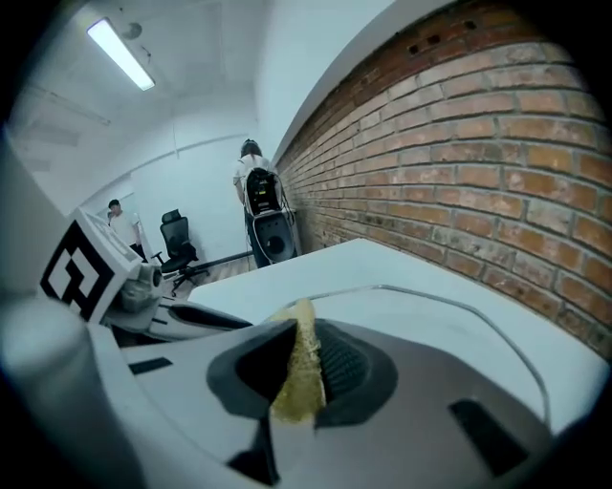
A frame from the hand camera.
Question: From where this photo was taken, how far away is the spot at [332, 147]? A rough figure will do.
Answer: The spot at [332, 147] has a depth from the camera of 702 millimeters.

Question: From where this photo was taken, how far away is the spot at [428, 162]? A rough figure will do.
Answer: The spot at [428, 162] has a depth from the camera of 304 millimeters.

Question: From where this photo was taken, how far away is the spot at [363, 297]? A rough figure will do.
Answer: The spot at [363, 297] has a depth from the camera of 249 millimeters.

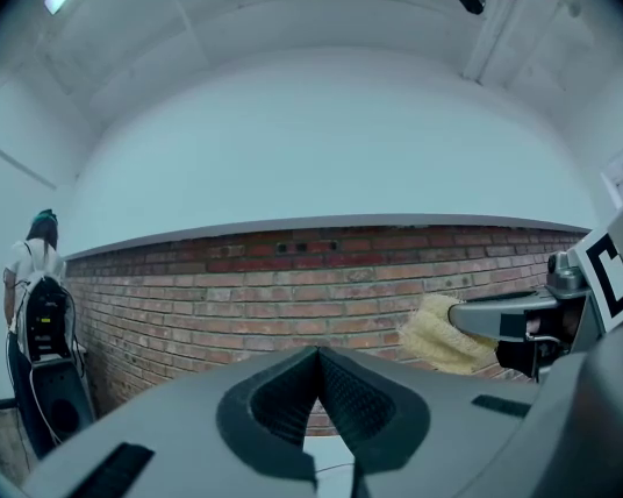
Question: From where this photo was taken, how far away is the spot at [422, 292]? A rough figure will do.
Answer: The spot at [422, 292] has a depth from the camera of 563 millimeters.

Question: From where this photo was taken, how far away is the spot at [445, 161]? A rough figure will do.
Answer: The spot at [445, 161] has a depth from the camera of 561 millimeters.

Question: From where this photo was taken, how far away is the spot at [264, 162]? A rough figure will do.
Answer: The spot at [264, 162] has a depth from the camera of 604 millimeters.

